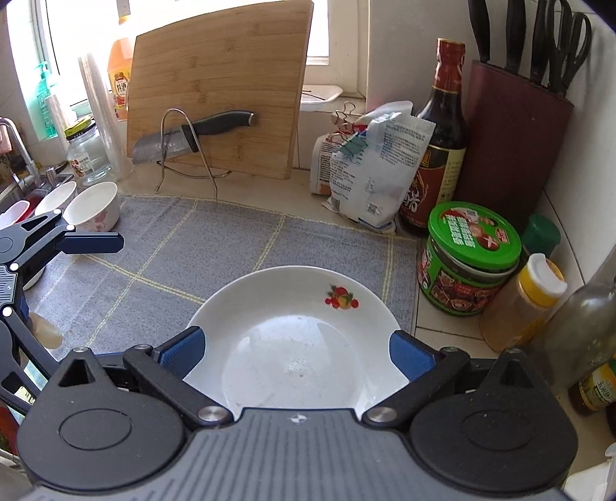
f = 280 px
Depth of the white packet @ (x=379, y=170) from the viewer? around 12.0 inches
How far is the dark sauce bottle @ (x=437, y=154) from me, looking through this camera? around 10.1 inches
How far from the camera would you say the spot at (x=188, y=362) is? around 4.4 inches
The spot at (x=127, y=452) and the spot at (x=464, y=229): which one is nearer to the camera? the spot at (x=127, y=452)
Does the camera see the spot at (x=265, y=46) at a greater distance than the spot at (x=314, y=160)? no
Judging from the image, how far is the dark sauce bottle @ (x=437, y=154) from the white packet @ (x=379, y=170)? around 2.8 inches
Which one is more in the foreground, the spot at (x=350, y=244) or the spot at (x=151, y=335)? the spot at (x=151, y=335)
